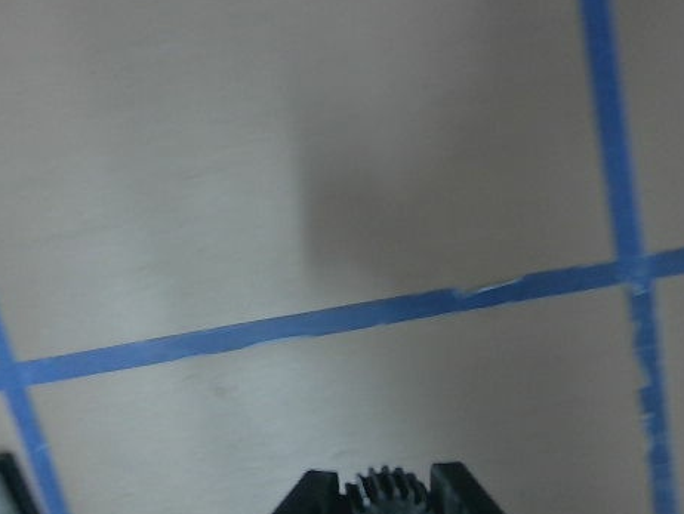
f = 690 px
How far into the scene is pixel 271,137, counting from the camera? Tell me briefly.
About 24.3 cm.

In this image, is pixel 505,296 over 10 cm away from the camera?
yes

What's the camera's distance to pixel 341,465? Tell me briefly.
Its depth is about 27.4 cm.

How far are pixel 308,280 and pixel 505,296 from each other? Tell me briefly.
About 7.3 cm apart.

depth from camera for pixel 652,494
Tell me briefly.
Depth: 27.4 cm.

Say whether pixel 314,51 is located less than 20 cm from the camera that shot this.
no

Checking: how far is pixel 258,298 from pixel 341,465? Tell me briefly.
It's about 7.6 cm.

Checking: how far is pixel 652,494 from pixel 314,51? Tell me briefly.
Just about 21.4 cm.

